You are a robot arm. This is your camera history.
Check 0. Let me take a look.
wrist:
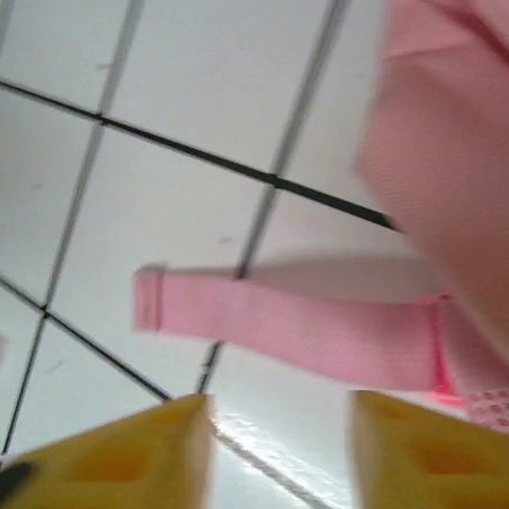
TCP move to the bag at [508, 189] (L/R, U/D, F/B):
67 mm right, then 31 mm up, then 55 mm forward
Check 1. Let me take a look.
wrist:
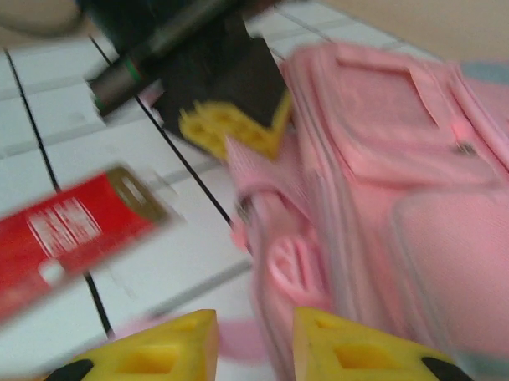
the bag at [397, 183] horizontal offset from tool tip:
87 mm right
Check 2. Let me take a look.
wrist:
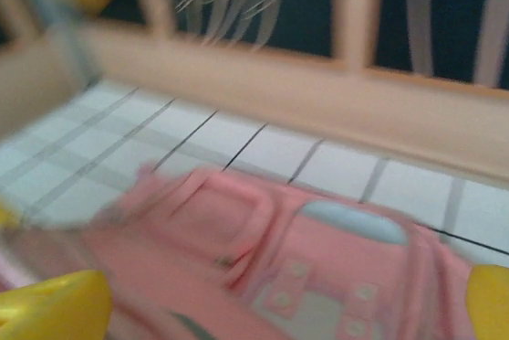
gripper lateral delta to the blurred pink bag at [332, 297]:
42 mm right
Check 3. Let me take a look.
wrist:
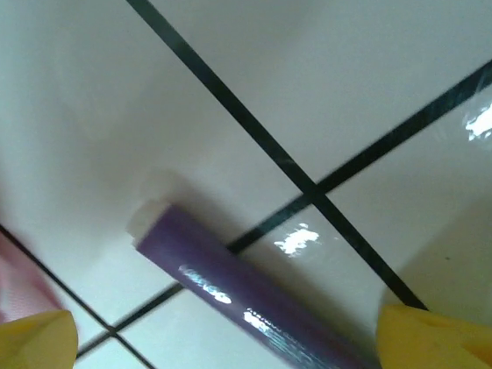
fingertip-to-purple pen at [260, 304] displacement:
10 mm right, then 2 mm up, then 6 mm forward
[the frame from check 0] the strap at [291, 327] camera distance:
161 mm
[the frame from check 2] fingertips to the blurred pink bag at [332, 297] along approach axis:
141 mm
